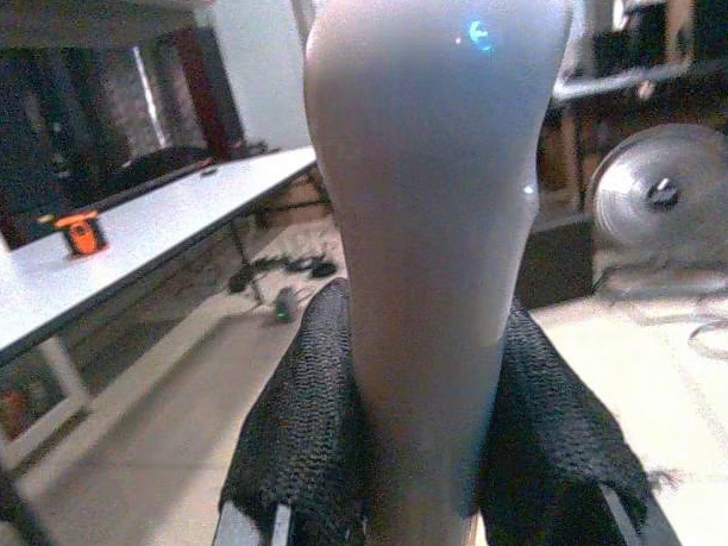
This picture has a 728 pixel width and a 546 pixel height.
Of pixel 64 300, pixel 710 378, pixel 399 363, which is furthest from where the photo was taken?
pixel 710 378

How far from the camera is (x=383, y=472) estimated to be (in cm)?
6.7

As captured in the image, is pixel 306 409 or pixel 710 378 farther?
pixel 710 378

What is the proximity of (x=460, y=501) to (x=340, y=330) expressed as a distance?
0.101 ft

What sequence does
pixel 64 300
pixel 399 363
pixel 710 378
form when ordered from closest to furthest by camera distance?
pixel 399 363 < pixel 64 300 < pixel 710 378

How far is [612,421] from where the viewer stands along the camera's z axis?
65 mm

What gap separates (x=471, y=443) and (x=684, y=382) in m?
1.262

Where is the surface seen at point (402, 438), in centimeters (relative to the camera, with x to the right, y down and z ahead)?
(0.5, 2.2, 6.3)

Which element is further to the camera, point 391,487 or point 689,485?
point 689,485

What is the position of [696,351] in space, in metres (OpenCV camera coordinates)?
(0.807, 0.191, 1.163)

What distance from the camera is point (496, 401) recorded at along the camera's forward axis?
6.9cm

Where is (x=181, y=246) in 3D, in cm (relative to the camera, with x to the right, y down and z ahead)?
(-35.6, -5.1, 94.7)

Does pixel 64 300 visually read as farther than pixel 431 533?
Yes

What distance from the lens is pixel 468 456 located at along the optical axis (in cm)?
6.7

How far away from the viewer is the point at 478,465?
0.229 ft

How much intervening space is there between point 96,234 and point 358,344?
111.8 centimetres

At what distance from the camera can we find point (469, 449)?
2.62 inches

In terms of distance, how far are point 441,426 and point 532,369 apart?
16mm

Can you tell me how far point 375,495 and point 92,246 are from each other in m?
1.109

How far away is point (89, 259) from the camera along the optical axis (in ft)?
3.200

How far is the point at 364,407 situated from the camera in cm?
6.4

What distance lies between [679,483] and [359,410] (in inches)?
42.38

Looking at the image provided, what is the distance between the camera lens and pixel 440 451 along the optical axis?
2.55 inches
